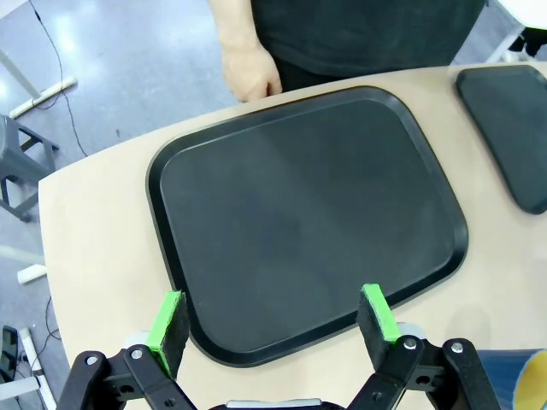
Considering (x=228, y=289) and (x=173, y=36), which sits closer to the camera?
(x=228, y=289)

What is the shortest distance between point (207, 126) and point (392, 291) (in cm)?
28.2

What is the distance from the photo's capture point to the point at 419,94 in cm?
40.2

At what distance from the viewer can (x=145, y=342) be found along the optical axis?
0.323ft

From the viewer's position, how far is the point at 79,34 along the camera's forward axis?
4.944 ft

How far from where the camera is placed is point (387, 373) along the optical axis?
0.266 ft

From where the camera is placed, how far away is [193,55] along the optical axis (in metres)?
1.471

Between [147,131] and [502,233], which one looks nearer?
[502,233]

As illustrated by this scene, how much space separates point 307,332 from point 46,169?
1381mm

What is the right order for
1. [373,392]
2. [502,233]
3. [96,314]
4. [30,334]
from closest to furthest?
[373,392], [96,314], [502,233], [30,334]

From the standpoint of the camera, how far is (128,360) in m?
0.088

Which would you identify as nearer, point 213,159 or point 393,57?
point 213,159

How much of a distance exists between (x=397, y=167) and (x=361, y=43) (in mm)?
181

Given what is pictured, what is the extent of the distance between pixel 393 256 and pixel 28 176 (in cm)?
139.7

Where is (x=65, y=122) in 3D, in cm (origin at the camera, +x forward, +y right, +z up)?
(133.5, -109.6, 46.2)

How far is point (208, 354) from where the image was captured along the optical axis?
276 millimetres

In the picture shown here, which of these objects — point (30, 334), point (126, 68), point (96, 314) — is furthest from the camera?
point (126, 68)

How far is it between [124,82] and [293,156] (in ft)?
4.795

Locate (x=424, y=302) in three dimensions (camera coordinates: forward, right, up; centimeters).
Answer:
(31.7, 17.5, -10.7)

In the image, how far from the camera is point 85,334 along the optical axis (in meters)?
0.285

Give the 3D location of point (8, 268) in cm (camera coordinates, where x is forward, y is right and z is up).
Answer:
(112.4, -133.0, -29.5)

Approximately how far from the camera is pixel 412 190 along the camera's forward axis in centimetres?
35.2

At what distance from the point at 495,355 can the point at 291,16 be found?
1.586 feet
